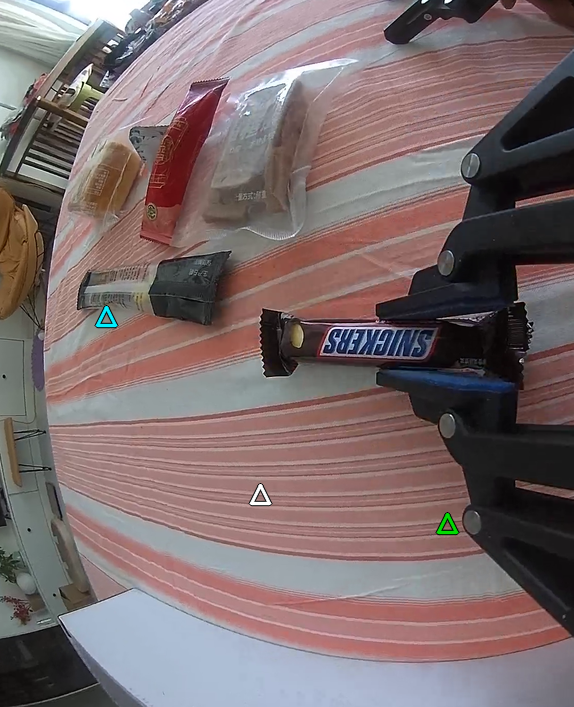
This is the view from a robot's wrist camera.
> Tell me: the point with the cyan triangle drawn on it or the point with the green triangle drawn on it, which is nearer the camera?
The point with the green triangle drawn on it.
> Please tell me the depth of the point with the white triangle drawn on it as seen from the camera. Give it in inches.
6.2 in.
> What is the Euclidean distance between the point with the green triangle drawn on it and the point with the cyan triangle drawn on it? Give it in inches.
11.6 in.
